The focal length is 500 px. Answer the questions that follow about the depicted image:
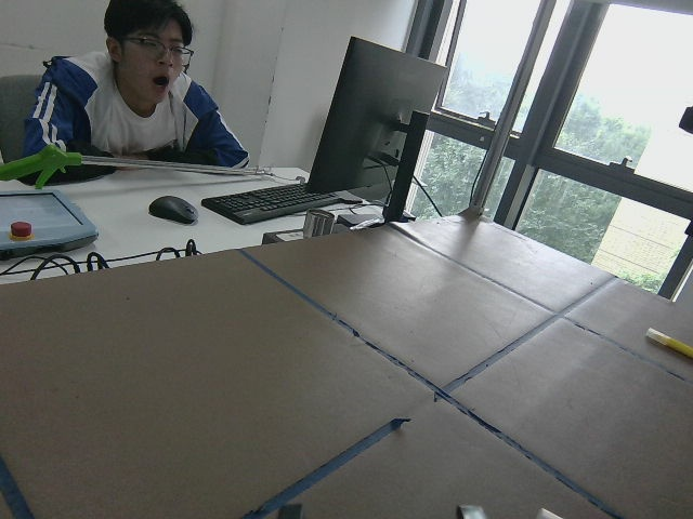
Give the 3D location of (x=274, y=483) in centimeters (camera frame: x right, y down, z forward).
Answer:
(-5.9, 18.0, 41.0)

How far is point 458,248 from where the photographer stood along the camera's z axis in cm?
108.5

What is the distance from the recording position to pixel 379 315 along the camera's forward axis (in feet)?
2.36

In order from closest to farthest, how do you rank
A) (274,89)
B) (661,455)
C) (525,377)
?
(661,455), (525,377), (274,89)

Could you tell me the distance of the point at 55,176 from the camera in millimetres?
1118

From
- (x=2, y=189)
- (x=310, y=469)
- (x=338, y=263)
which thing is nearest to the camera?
(x=310, y=469)

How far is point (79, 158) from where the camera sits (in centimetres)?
106.3

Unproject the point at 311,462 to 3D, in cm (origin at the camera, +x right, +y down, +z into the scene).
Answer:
(-3.1, 17.4, 43.9)

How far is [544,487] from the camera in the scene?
481 mm

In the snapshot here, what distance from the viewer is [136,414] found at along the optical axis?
0.44 m

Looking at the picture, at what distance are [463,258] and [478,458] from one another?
580mm

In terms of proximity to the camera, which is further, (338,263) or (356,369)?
(338,263)

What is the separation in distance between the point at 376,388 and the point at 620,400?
34.7 cm

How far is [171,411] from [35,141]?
0.92 metres

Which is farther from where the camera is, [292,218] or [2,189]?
[292,218]

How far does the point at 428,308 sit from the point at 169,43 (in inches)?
36.39

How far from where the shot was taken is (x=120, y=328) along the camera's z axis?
0.55 metres

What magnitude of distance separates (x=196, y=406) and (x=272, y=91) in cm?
203.5

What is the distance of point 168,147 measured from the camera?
1.44m

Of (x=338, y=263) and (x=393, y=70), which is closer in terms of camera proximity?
(x=338, y=263)

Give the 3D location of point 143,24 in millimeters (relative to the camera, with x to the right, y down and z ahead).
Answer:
(-473, -555, 1168)

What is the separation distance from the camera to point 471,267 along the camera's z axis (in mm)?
992

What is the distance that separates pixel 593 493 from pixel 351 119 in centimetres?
79.9
